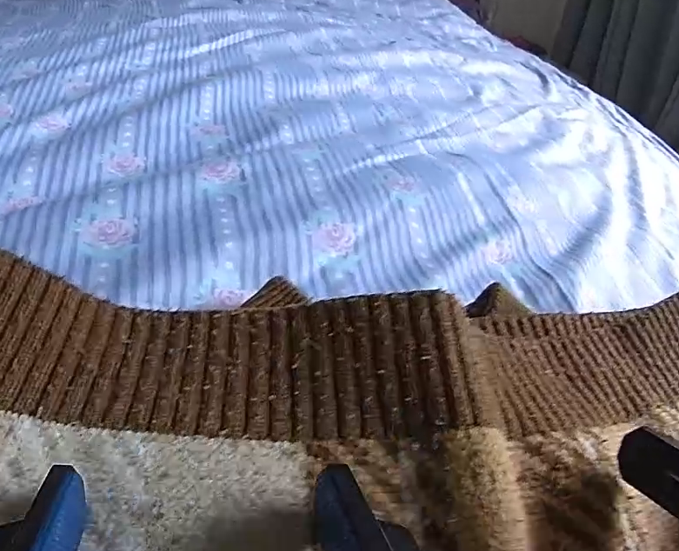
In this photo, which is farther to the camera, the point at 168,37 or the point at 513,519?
the point at 168,37

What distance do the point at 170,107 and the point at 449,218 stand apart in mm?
197

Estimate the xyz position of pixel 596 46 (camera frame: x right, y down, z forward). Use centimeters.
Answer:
(112.2, -95.2, 191.5)

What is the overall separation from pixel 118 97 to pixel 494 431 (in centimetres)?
32.7

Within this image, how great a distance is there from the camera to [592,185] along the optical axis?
0.458m

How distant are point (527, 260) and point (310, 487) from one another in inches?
8.38

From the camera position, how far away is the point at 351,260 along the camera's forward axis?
248 mm

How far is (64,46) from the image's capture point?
1.445 feet

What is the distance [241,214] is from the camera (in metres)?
0.248

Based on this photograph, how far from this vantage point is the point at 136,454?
0.124m

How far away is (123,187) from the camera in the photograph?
0.246 meters

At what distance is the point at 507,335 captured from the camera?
21.2 cm

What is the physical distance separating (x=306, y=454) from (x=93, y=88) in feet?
1.092

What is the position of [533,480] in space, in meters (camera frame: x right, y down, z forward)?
(0.063, 0.059, 0.151)

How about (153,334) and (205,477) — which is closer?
(205,477)

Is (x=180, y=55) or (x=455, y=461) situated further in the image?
(x=180, y=55)

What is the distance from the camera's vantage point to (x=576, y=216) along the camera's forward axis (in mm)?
375

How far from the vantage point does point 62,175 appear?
0.817ft

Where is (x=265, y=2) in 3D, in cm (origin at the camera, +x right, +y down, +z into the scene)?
(-9.5, -45.4, 80.5)

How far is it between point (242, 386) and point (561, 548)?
0.108m

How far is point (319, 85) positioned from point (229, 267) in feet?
0.944

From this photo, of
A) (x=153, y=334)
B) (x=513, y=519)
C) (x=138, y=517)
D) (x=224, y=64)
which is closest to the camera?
(x=138, y=517)

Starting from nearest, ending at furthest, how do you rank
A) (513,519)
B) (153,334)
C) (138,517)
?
(138,517)
(513,519)
(153,334)
